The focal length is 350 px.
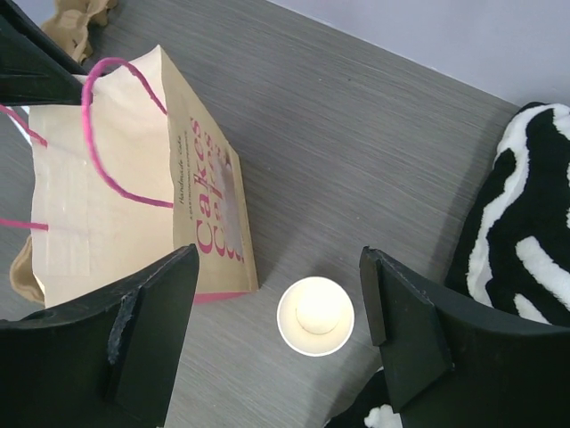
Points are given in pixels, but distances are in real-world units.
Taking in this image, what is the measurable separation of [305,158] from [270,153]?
0.181 feet

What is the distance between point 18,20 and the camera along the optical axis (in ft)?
0.905

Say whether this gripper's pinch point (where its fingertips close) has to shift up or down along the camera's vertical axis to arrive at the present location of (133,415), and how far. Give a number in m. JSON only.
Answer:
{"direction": "down", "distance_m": 0.034}

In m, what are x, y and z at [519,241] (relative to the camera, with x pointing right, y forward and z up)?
(0.245, 0.363, -0.029)

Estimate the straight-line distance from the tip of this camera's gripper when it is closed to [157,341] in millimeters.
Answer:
61

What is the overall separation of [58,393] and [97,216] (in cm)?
24.1

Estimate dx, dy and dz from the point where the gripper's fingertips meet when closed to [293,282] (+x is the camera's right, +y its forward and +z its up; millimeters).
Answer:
(13, 351, -80)

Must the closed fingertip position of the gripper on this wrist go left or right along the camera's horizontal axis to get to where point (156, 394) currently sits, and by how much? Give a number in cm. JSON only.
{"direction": "left", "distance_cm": 3.6}

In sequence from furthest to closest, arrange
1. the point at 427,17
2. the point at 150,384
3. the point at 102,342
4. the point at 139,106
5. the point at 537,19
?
the point at 427,17, the point at 537,19, the point at 139,106, the point at 150,384, the point at 102,342

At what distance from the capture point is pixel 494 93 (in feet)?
1.706

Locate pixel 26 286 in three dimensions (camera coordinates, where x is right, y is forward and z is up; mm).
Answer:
(-380, 504, -107)

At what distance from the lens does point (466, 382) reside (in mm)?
67

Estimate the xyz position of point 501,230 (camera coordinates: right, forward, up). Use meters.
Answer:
(0.243, 0.390, -0.019)

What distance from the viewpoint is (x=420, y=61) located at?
545 millimetres

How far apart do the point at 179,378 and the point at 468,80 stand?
613 mm

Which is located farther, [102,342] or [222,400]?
[222,400]

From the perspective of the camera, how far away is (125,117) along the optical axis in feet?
0.968

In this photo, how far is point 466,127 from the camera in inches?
20.42

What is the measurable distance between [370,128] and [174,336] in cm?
48.2

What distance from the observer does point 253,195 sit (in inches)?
21.13

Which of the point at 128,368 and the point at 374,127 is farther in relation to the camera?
the point at 374,127

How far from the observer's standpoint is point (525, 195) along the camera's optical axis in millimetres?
389

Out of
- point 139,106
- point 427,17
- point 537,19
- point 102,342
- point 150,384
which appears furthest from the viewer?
point 427,17

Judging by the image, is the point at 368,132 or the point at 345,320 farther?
the point at 368,132

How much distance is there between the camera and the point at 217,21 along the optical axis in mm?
615

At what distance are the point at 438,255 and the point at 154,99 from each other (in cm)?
40.7

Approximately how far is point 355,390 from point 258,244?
0.780ft
